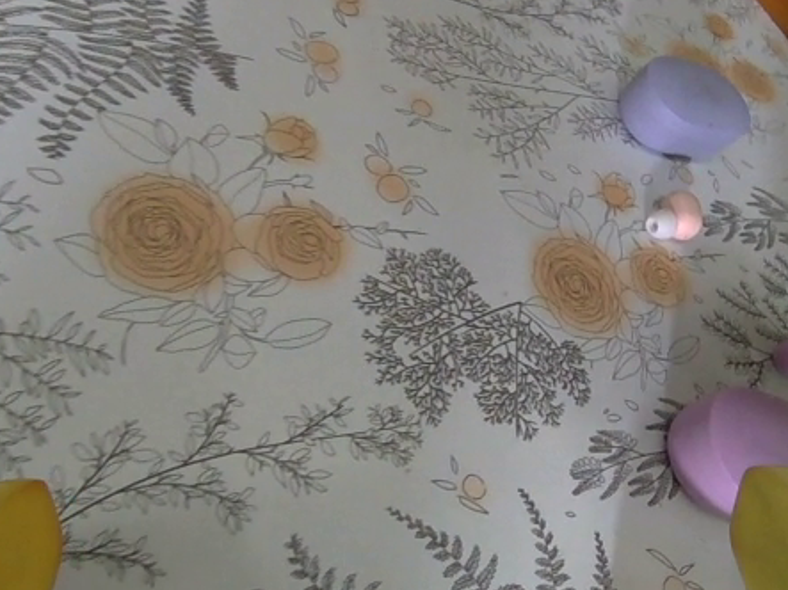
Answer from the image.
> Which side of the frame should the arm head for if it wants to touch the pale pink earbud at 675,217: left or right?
Right.
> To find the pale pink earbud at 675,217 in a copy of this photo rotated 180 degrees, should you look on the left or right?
Left.
